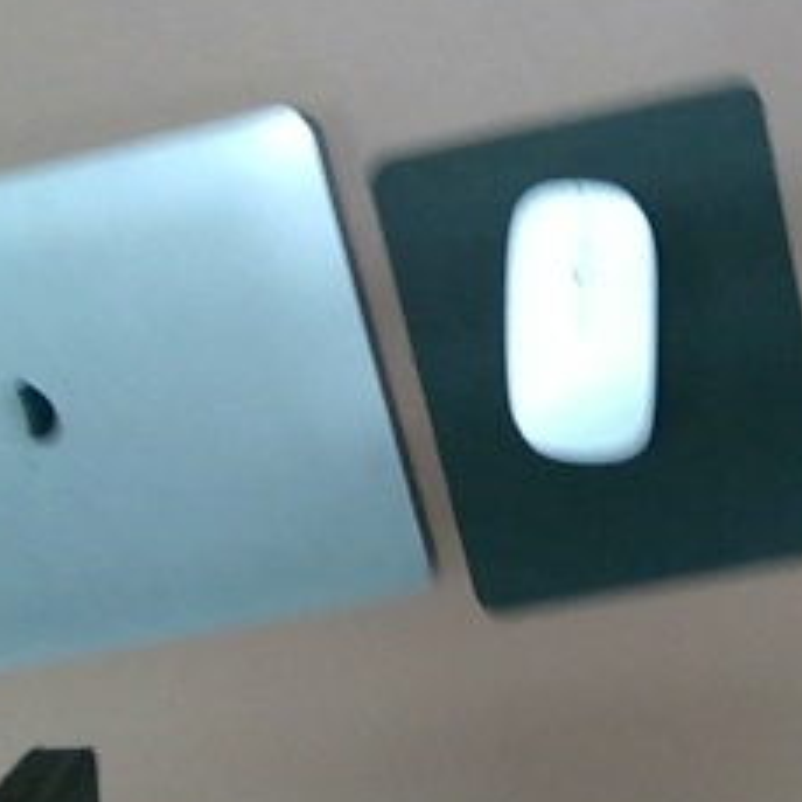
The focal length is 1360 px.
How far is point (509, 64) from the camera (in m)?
0.54
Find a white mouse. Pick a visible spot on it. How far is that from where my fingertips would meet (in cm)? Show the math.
Where the fingertips would meet: at (503, 787), depth ~ 16.4 cm
White mouse: at (583, 243), depth ~ 55.0 cm
Forward = object depth - fingertip depth = 55.0 - 16.4 = 38.6 cm
Right of the fingertips ~ 0.8 cm
Down from the fingertips ~ -7.5 cm
Total distance = sqrt(forward**2 + right**2 + down**2) = sqrt(38.6**2 + 0.8**2 + (-7.5)**2) = 39.3 cm
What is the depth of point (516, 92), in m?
0.55
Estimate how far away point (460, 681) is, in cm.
60.5
